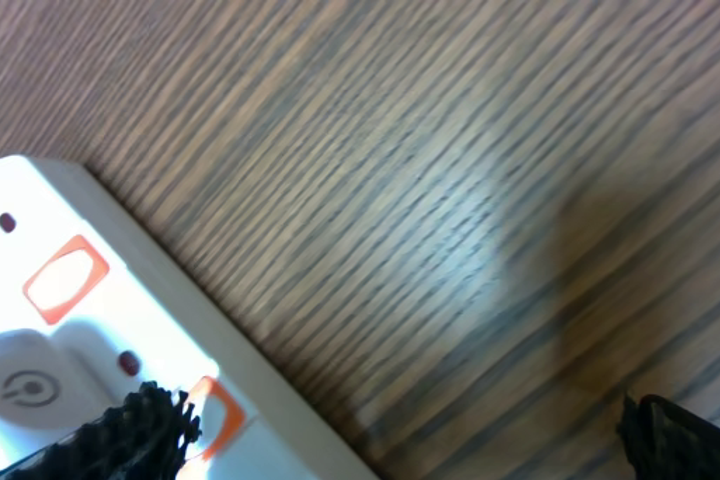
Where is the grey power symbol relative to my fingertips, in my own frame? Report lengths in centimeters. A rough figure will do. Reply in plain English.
It's 8 centimetres left, 1 centimetre up and 0 centimetres forward.
